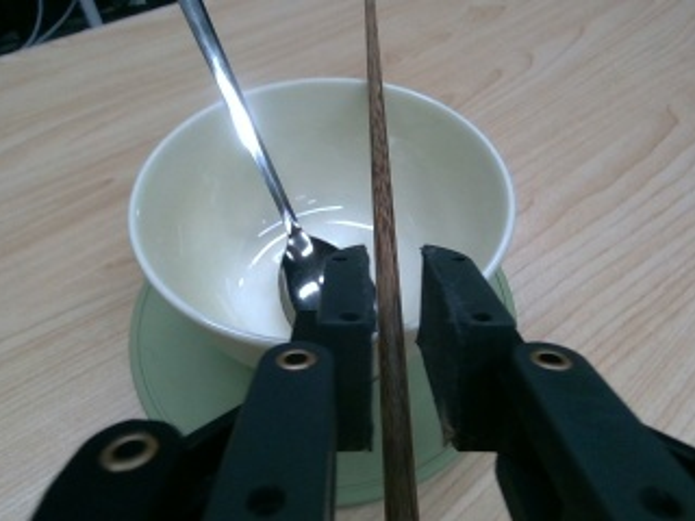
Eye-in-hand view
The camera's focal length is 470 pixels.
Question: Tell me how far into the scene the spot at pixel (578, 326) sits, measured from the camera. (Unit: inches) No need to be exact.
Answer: Relative to the camera, the spot at pixel (578, 326) sits at a depth of 8 in.

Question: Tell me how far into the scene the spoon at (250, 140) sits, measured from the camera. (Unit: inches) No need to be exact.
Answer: Relative to the camera, the spoon at (250, 140) sits at a depth of 7 in.

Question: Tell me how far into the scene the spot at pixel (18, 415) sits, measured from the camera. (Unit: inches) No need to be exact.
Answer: Relative to the camera, the spot at pixel (18, 415) sits at a depth of 7 in.

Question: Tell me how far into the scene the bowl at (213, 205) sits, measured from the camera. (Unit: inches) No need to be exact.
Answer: Relative to the camera, the bowl at (213, 205) sits at a depth of 7 in.

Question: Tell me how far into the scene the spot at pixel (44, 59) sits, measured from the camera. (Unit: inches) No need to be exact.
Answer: Relative to the camera, the spot at pixel (44, 59) sits at a depth of 13 in.

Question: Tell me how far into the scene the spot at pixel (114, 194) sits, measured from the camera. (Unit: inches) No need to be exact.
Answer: Relative to the camera, the spot at pixel (114, 194) sits at a depth of 10 in.

